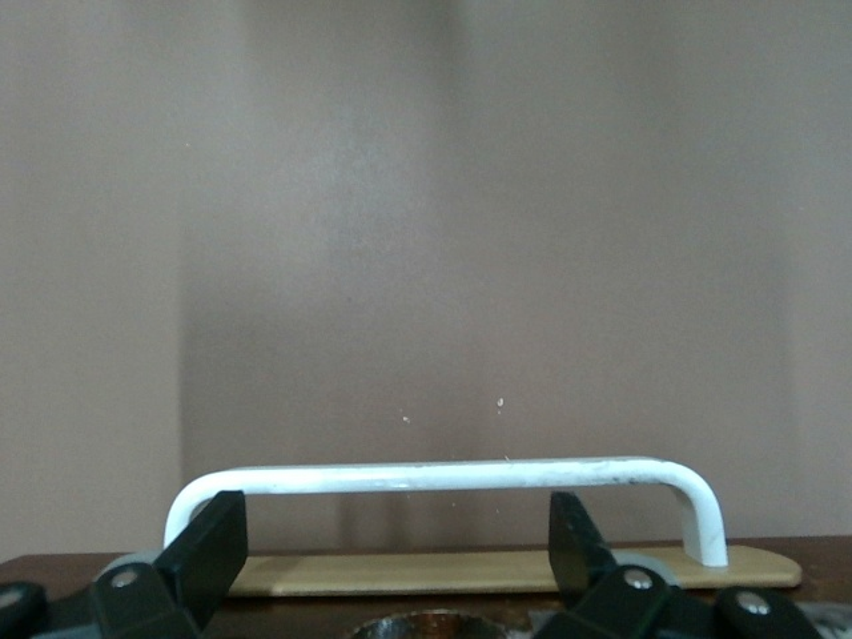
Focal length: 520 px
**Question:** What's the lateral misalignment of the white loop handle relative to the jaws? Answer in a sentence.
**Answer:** I'd say 0.100 m right.

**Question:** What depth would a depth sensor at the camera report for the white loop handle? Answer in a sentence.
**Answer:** It's about 0.169 m away.

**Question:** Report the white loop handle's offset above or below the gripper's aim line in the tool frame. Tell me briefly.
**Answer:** 0.004 m down relative to the gripper axis.

